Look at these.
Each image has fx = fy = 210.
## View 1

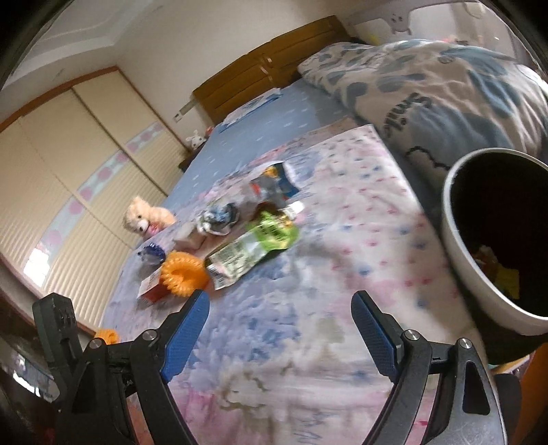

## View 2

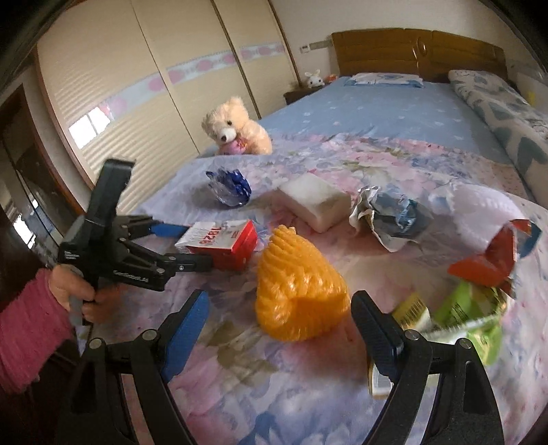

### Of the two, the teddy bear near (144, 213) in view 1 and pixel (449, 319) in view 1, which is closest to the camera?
pixel (449, 319) in view 1

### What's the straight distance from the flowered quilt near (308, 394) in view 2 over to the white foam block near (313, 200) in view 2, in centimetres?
17.7

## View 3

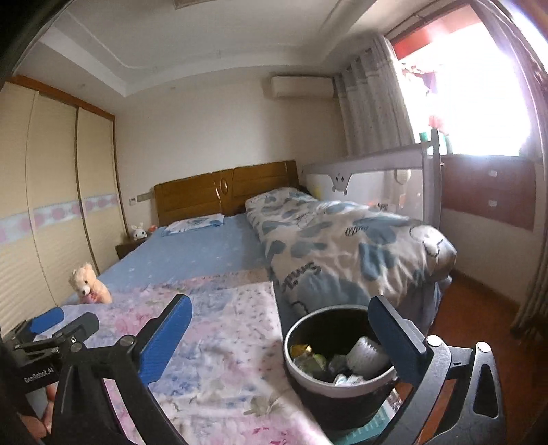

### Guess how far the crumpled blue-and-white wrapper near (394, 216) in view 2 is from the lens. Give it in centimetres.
16.5

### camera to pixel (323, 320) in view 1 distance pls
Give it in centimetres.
16.5

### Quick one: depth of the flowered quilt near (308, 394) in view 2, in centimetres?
11.2

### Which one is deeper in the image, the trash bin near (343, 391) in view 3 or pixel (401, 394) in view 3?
pixel (401, 394) in view 3

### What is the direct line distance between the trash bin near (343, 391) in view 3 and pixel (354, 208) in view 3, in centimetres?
95.0

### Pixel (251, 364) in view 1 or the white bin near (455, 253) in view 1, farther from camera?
pixel (251, 364) in view 1

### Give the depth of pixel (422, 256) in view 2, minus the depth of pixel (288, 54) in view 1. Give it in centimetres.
-137.5

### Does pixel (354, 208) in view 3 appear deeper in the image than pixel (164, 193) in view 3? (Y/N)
N

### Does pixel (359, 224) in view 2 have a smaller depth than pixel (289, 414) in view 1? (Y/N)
N

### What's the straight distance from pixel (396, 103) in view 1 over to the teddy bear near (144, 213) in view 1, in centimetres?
78.4

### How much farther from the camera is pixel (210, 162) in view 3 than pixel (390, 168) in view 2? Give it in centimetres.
208.3

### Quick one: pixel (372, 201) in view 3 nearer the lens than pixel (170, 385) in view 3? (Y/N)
N

